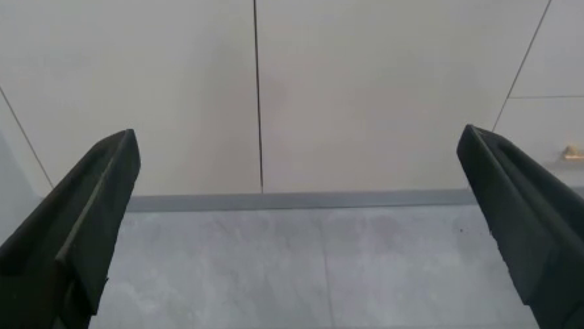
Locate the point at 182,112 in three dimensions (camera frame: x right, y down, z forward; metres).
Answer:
(-0.189, -0.089, 0.720)

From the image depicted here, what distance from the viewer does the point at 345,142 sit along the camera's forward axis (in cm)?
79.2

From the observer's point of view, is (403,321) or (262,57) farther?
(403,321)

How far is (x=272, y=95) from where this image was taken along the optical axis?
2.315 feet

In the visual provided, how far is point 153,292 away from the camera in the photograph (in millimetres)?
838

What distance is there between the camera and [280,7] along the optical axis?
0.600m

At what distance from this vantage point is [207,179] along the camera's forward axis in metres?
0.841

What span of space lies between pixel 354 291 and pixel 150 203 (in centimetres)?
48.1

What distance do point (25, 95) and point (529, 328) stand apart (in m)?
0.989

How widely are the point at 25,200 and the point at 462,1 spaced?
83.8 cm

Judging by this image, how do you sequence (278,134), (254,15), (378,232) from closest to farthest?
(254,15) → (278,134) → (378,232)

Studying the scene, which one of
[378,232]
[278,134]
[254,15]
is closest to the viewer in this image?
[254,15]

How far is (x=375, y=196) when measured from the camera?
38.31 inches

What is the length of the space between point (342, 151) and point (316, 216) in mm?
223

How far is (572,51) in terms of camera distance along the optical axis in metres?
0.686

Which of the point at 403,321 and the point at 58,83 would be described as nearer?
the point at 58,83

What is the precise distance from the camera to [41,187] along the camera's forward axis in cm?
82.8

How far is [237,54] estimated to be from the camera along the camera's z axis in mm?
648

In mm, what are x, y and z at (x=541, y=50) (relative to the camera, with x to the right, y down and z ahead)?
(387, -178, 679)

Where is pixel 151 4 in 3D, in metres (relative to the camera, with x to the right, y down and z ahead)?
(-0.197, -0.224, 0.583)

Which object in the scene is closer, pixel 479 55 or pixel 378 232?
pixel 479 55

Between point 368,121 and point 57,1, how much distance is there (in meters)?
0.520

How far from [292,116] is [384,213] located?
0.374m
